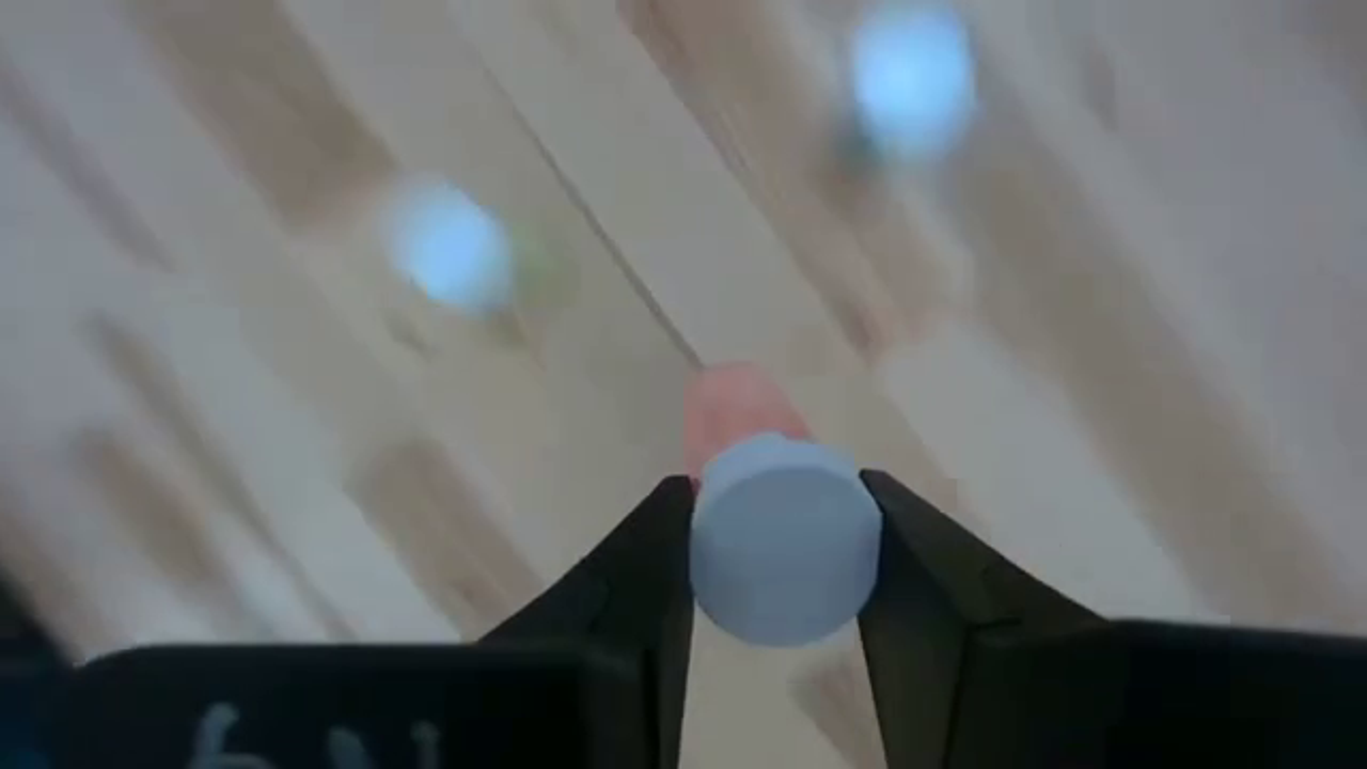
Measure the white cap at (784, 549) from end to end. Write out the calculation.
Actual size: about 2.6 cm
Edge pixels: (775, 643), (795, 441)
Size in the image = sqrt((795 - 775)^2 + (643 - 441)^2) = 203 px
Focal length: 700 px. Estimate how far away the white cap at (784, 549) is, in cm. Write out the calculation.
Distance from the camera = focal length * actual size / size in the image = 700 * 2.6 / 203 = 9.0 cm
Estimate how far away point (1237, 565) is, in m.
0.226
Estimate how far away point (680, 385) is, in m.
0.234
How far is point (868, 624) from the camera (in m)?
0.081
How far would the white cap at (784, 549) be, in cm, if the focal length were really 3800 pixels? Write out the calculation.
Distance from the camera = focal length * actual size / size in the image = 3800 * 2.6 / 203 = 48.7 cm
